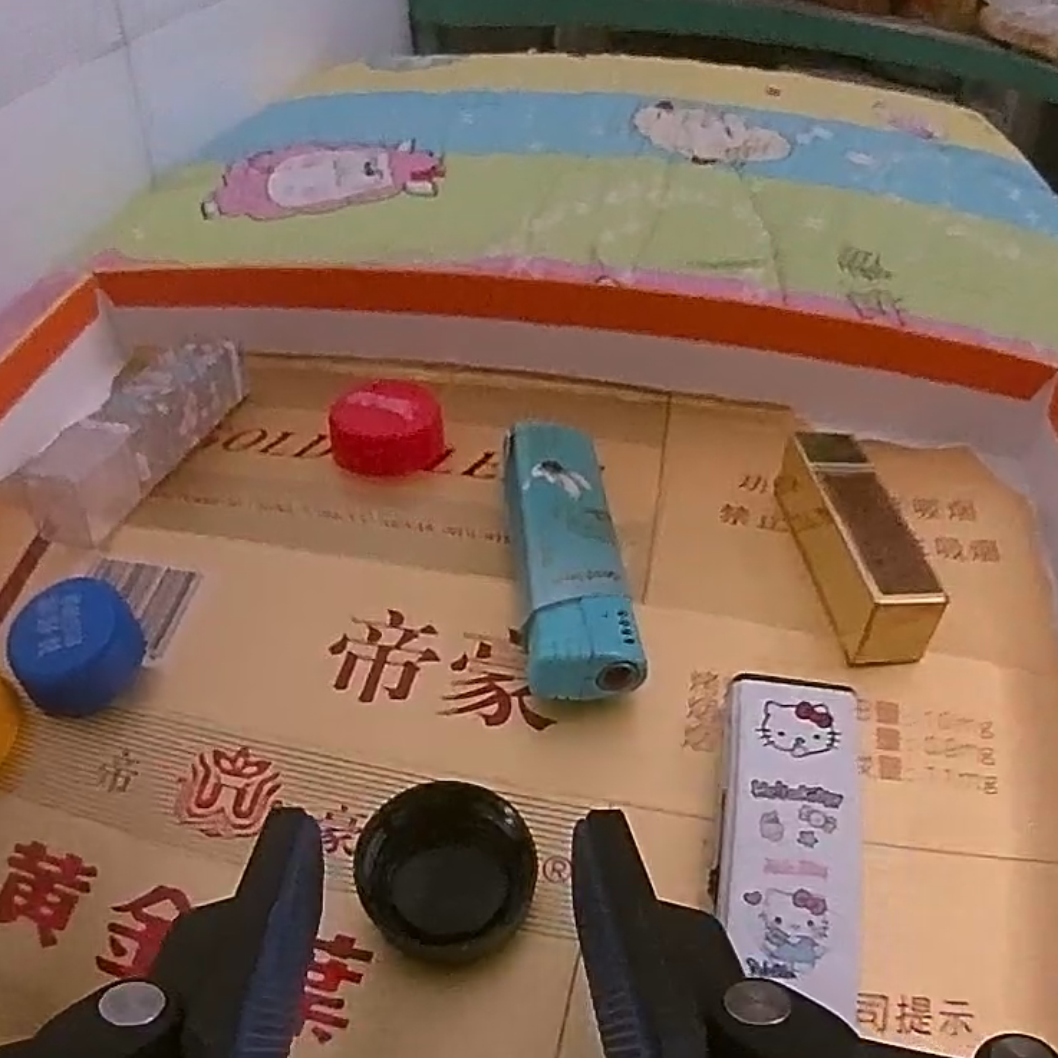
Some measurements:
With pixel x increasing to the right, is the gold case at (866, 566)'s x-coordinate minus the image centre's x negative or positive?
positive
Which is horizontally closer to the right edge of the image, the teal lighter or the red cap at (385, 429)?
the teal lighter
If someone pokes the left side of the teal lighter from the camera's perspective, does it slide farther or closer with respect to the red cap at (385, 429)?
farther
